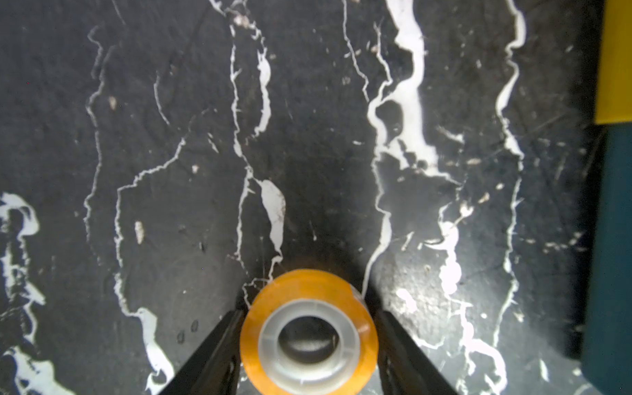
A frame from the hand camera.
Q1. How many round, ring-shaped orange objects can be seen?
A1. There is one.

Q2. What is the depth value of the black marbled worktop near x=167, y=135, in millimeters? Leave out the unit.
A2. 76

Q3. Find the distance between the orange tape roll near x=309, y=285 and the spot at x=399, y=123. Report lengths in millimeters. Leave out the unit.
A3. 59

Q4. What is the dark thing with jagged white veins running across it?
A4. It is a black marbled surface, like a worktop.

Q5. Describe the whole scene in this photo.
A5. A gripper holds a round orange object with a pale ring inside it, above a dark surface streaked with white veins. Part of a yellow and dark teal object shows along the right edge.

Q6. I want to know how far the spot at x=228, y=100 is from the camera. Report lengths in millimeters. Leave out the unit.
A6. 74

